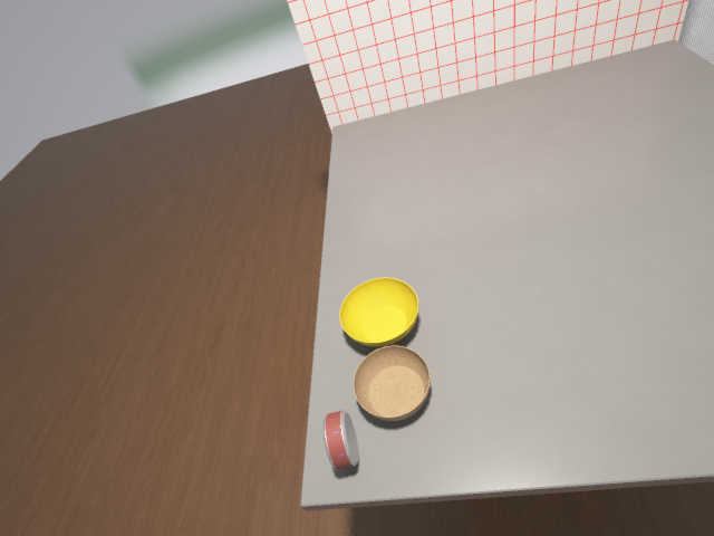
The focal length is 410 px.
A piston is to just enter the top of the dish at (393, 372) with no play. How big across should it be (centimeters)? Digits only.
13.0

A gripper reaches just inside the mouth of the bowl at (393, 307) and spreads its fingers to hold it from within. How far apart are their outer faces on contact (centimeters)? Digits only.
15.4

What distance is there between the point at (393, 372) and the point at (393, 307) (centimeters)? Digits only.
14.9

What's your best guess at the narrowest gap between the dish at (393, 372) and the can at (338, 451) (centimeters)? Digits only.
2.4

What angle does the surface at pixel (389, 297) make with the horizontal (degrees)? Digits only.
47

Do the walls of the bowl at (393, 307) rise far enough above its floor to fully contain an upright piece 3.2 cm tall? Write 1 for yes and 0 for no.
1

